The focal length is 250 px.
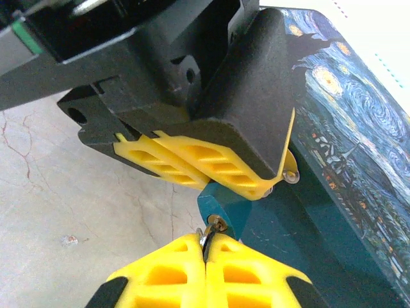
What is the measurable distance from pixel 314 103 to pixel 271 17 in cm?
6.2

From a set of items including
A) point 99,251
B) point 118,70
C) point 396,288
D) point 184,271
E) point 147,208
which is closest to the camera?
point 118,70

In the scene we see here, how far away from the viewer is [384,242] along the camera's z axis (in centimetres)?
10.2

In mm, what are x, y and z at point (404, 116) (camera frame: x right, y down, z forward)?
(140, -27, 172)

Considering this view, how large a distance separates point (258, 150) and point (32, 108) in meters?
0.130

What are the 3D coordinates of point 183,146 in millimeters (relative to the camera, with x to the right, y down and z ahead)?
(-6, -3, 78)

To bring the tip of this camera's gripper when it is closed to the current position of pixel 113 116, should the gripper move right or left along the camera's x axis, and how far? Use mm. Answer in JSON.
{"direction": "left", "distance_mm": 28}

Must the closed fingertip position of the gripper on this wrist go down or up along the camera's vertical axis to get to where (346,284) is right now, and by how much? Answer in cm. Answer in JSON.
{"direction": "down", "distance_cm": 1.9}

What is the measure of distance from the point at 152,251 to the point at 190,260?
0.221 feet

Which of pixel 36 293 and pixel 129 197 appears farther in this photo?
pixel 129 197

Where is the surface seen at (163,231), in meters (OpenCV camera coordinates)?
(-0.021, 0.043, 0.139)

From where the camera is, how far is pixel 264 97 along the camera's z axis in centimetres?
6.9

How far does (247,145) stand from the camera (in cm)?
6.5

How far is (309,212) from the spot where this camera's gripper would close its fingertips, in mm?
49

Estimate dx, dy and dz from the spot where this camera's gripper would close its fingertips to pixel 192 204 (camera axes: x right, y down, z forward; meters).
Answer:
(-0.007, -0.005, 0.062)

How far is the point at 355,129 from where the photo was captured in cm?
13.3

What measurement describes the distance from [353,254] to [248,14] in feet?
0.318

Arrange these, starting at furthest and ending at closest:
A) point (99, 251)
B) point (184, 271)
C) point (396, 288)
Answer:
point (99, 251), point (396, 288), point (184, 271)

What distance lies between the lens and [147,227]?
136 millimetres

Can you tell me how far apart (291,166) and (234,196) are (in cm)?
2.8

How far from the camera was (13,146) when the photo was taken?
0.406 ft

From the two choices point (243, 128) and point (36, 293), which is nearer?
point (243, 128)

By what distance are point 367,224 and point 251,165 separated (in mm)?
64

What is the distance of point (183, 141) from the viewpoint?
0.073m

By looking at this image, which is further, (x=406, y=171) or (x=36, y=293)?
(x=406, y=171)

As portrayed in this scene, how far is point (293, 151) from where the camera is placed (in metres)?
0.105

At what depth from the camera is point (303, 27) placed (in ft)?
0.540
